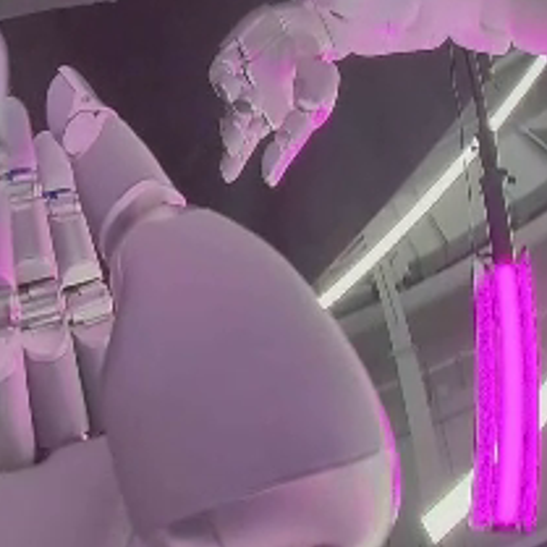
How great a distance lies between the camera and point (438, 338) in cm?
283.0

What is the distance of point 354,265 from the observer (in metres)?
2.54

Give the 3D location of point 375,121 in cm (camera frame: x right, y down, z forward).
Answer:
(39.1, -42.5, 125.4)

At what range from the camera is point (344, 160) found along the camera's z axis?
4.133ft

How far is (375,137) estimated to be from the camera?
1282 millimetres

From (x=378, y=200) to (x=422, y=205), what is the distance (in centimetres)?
120.8

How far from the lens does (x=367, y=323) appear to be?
312.1 centimetres

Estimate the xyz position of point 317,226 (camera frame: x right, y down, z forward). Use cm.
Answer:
(16.6, -13.6, 132.1)

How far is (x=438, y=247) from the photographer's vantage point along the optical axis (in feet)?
11.21

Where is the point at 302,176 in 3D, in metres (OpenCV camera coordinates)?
(0.105, -0.262, 1.214)

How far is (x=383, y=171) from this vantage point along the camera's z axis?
1.36 metres

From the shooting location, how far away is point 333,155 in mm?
1232

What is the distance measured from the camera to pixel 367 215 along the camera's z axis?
1.40 m
